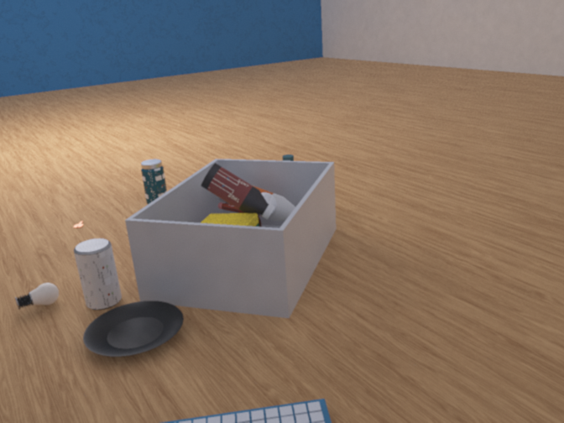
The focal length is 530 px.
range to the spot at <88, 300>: 1003 millimetres
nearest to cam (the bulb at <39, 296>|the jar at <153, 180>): The bulb
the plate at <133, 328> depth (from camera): 936 millimetres
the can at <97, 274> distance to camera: 980 millimetres
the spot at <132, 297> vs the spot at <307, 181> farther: The spot at <307, 181>
